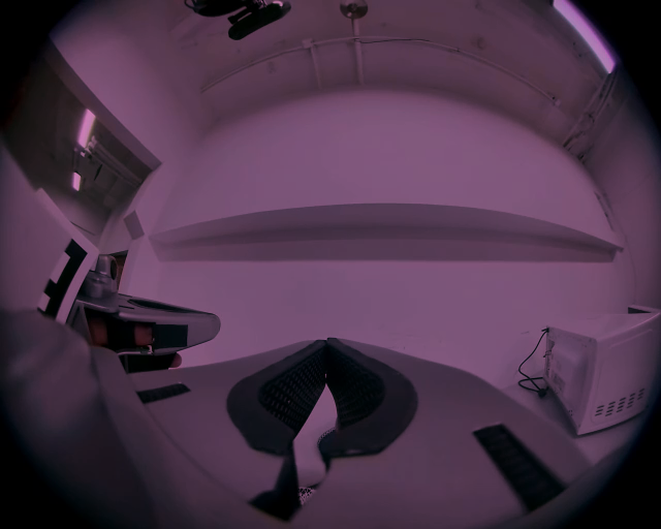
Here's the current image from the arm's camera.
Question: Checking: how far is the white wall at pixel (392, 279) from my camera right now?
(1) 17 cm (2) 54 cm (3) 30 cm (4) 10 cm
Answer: 2

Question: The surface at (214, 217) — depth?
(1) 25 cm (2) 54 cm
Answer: 2

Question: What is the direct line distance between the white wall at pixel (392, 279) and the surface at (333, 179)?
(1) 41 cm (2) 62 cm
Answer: 1

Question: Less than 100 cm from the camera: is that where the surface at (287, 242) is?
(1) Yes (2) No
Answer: 1

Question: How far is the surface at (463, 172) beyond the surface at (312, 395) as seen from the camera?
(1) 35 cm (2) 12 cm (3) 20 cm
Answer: 1

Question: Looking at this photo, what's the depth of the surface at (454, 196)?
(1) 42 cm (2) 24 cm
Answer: 1

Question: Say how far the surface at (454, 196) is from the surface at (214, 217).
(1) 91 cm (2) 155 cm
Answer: 1

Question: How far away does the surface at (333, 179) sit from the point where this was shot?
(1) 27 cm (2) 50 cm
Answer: 2

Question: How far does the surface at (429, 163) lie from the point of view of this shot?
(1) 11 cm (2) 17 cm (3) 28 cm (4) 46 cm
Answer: 4

